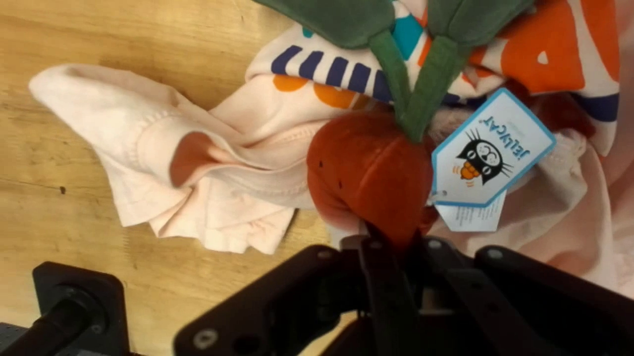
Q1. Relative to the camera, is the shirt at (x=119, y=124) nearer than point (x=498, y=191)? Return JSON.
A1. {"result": false}

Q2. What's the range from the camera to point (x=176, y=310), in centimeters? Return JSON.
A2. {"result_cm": 29.7}

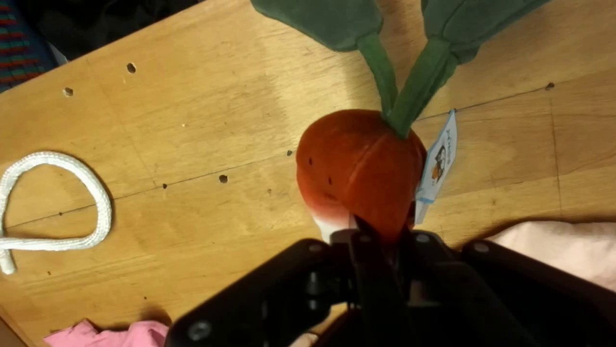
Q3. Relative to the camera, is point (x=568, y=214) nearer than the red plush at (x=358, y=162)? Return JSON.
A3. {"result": false}

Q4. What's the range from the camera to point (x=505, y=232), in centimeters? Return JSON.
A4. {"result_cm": 30.5}

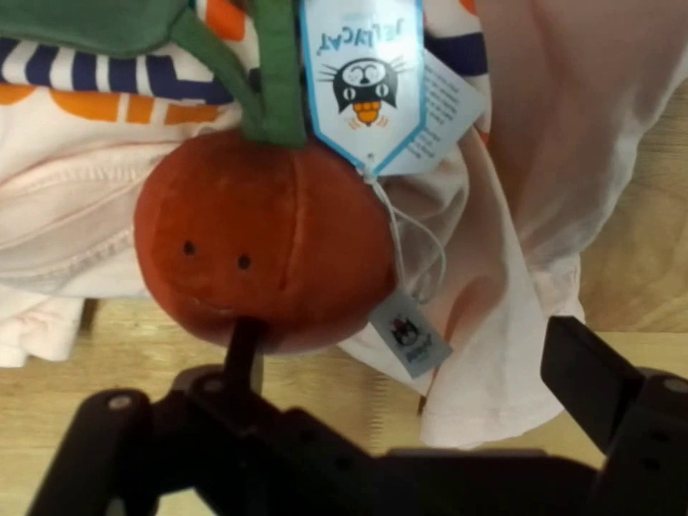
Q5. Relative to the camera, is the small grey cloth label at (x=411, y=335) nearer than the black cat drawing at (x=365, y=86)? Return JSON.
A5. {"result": false}

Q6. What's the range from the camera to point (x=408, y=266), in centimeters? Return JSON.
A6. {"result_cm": 19.0}

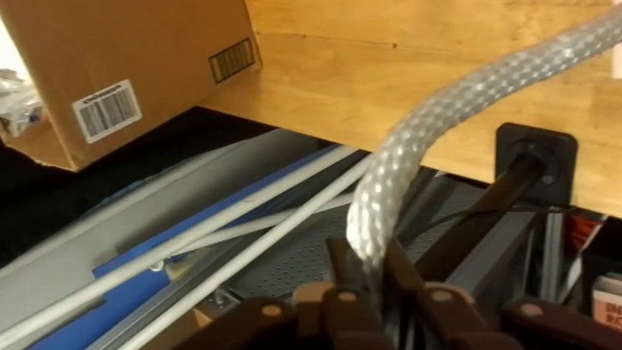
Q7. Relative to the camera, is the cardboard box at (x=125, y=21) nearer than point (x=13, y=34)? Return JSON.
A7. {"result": false}

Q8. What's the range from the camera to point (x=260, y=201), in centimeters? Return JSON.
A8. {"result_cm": 118.2}

